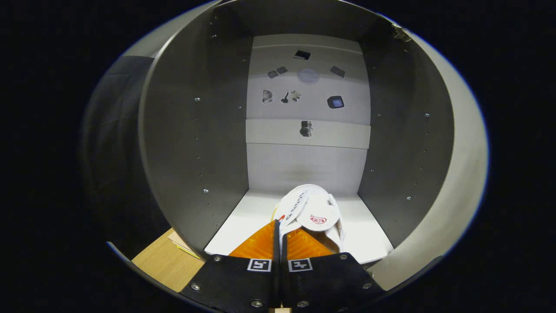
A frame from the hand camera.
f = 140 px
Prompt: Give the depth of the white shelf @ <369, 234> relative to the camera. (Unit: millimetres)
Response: Roughly 204 millimetres.

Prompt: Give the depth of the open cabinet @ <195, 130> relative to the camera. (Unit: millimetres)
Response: Roughly 176 millimetres.

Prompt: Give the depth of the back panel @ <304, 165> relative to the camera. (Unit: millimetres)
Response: Roughly 384 millimetres.

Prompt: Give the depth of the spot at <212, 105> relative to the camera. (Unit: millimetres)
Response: Roughly 206 millimetres.

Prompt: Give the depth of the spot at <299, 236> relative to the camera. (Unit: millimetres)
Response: Roughly 107 millimetres.

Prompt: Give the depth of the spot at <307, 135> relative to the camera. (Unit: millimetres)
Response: Roughly 359 millimetres.

